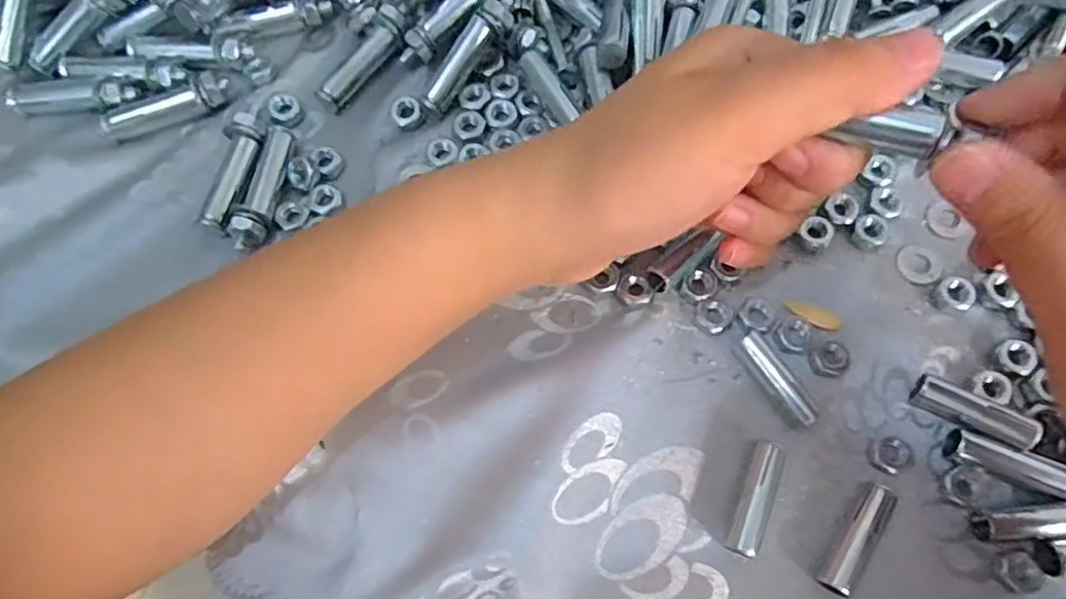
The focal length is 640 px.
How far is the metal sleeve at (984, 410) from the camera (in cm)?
22.5
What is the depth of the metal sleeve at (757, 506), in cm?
22.1
